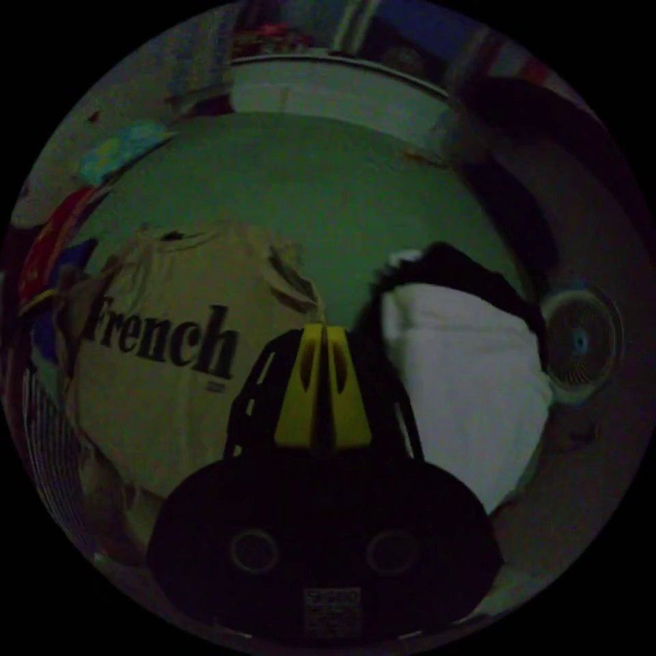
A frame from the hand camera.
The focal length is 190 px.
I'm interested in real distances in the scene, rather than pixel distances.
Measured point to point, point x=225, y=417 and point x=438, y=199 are 879 mm apart.
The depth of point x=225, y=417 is 245 mm.
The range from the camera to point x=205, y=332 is 280 mm.
